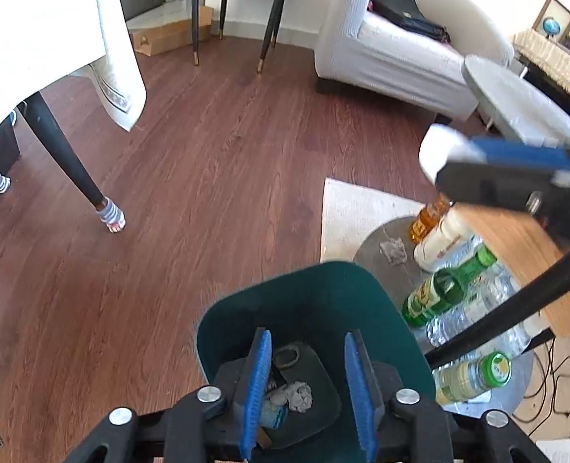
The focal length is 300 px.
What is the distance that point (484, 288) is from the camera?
0.356m

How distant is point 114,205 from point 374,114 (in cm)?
99.0

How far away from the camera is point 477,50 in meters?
0.866

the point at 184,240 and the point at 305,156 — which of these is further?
the point at 305,156

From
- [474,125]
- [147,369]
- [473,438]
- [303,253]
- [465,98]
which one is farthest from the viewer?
[474,125]

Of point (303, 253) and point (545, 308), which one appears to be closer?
point (545, 308)

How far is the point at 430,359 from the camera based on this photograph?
1.084 ft

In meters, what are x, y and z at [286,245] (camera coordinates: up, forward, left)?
(-0.033, 0.695, -0.003)

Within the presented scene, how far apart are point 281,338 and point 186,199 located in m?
0.420

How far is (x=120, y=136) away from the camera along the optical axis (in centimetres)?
84.1

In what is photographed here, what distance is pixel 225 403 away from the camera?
74 millimetres

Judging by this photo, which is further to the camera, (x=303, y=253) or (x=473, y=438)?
(x=303, y=253)

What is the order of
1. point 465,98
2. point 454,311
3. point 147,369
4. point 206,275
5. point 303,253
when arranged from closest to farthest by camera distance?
point 454,311 → point 147,369 → point 206,275 → point 303,253 → point 465,98

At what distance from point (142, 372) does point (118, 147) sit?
65.9 centimetres

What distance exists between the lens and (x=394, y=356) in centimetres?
33.6

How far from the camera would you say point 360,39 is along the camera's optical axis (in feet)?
2.880

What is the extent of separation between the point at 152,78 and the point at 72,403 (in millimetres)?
1185

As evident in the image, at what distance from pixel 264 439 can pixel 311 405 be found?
11.0 cm

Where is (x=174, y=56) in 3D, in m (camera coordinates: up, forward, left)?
(0.857, 1.231, 0.546)

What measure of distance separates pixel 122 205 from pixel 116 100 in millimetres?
365

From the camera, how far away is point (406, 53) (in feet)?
2.888

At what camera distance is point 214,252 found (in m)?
0.656

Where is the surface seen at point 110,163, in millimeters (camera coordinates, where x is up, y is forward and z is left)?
(209, 771, 510)
